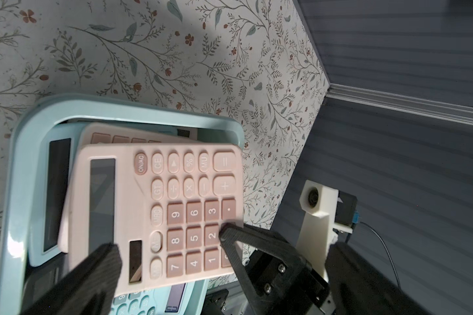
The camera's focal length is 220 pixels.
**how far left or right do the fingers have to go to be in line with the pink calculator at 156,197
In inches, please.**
2.1 inches left.

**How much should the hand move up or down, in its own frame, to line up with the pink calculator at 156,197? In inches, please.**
1.7 inches down.

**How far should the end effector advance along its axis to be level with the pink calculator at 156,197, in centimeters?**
7.8 centimeters.

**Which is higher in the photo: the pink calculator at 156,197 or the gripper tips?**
The pink calculator at 156,197.

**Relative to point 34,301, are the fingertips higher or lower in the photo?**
Higher.

